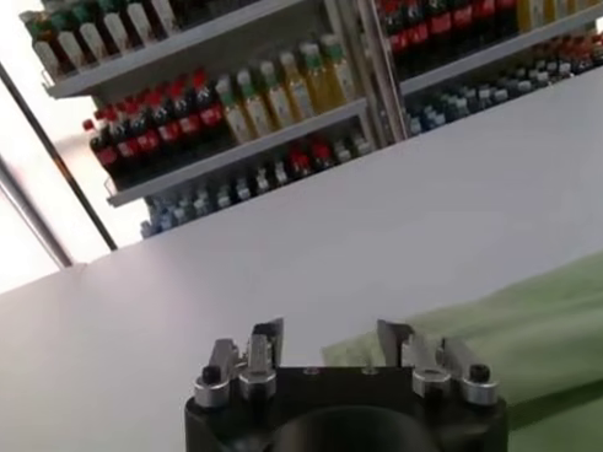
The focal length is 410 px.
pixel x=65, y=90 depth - 120.4 cm
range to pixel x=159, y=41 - 118.0 cm
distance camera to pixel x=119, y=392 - 34.9 cm
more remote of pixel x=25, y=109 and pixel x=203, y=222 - pixel x=25, y=109
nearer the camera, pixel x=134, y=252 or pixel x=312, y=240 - pixel x=312, y=240
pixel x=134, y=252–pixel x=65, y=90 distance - 86.6 cm
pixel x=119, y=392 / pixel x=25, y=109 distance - 106.5 cm
